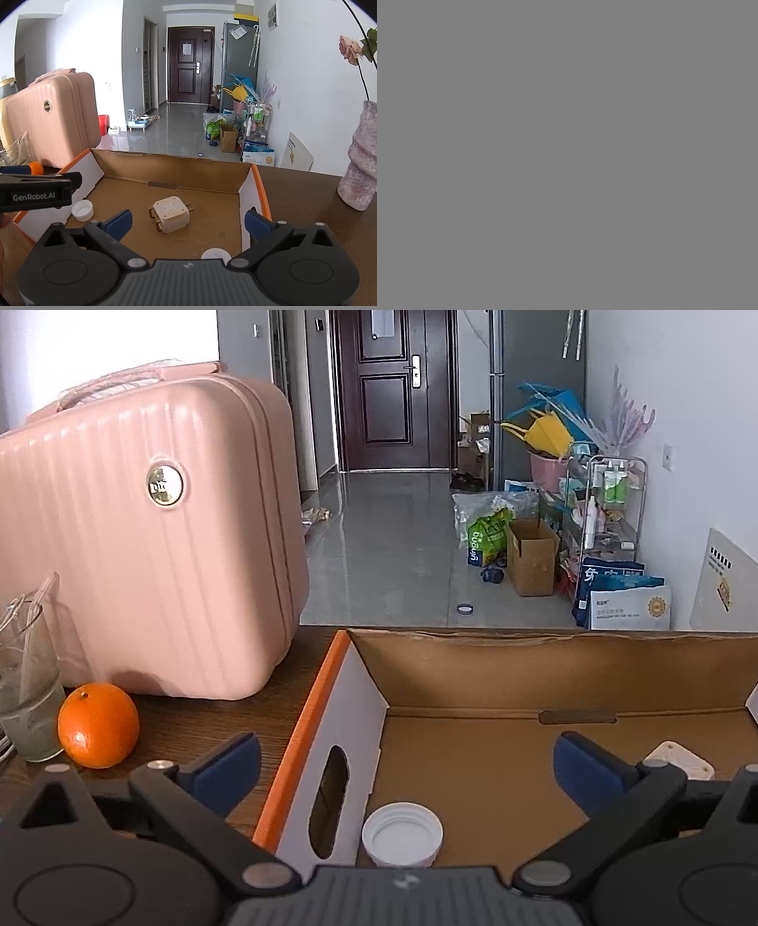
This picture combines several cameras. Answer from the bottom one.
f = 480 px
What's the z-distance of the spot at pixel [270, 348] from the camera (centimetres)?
284.1 centimetres
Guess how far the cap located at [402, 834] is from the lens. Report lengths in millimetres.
229 millimetres
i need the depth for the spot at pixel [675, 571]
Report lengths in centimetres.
139.4 centimetres
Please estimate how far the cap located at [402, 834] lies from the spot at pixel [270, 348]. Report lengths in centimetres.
335.5 centimetres
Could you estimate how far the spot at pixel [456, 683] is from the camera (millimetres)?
315 millimetres
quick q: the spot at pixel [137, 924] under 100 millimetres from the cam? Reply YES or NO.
YES
